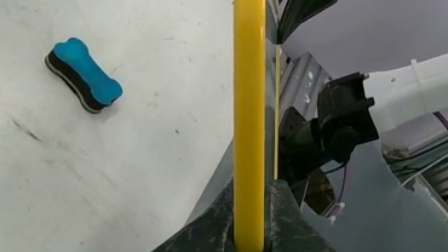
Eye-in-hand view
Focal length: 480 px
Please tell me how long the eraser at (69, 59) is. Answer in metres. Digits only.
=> 0.072
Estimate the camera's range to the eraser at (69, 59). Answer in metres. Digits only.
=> 0.441
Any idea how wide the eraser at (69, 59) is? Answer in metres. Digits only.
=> 0.033
